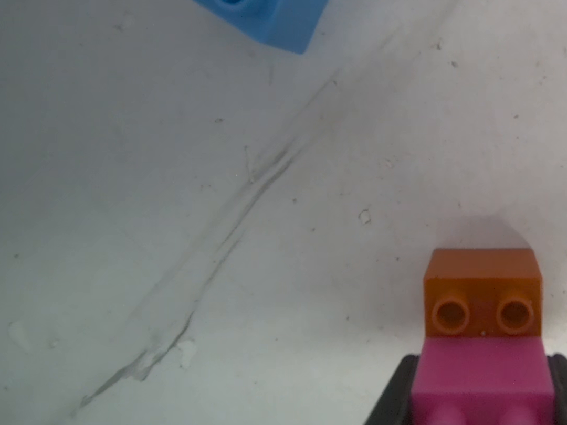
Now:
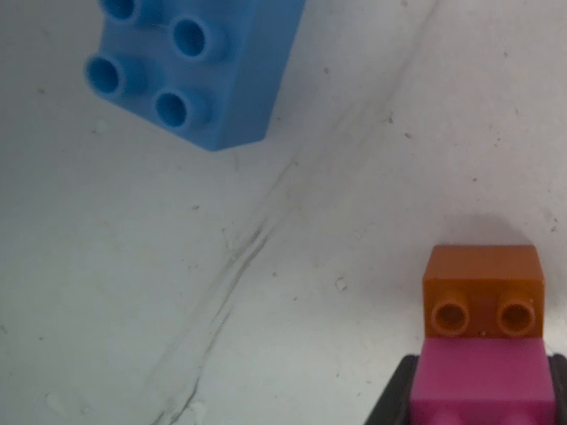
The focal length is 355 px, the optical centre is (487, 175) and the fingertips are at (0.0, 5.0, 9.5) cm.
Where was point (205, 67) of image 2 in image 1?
out of view
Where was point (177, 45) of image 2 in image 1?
out of view
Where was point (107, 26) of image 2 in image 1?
out of view
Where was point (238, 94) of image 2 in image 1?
out of view
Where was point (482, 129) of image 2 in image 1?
[529, 66]
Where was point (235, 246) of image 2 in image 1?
[256, 166]
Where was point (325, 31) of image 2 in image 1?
out of view
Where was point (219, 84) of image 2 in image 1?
out of view
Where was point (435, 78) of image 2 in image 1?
[489, 9]
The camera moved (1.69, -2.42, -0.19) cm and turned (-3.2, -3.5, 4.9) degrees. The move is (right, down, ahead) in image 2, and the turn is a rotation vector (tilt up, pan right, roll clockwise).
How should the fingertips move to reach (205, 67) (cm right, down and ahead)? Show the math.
Same point in image 1: out of view, so can't triangulate
Estimated depth ≈ 8.1 cm
Right of the camera ≈ -6.5 cm
Down from the camera ≈ -2.3 cm
Offset = (right, down, depth) - fingertips = (-6.5, -2.3, 8.1) - (0.0, 5.0, 9.5) = (-6.5, -7.3, -1.4) cm
Between the fingers? no
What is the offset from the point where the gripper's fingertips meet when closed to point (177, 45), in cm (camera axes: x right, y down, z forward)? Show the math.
Same point in image 1: out of view, so can't triangulate
Estimated depth ≈ 7.6 cm
Right of the camera ≈ -6.7 cm
Down from the camera ≈ -2.6 cm
Offset = (right, down, depth) - fingertips = (-6.7, -2.6, 7.6) - (0.0, 5.0, 9.5) = (-6.7, -7.6, -1.9) cm
Between the fingers? no
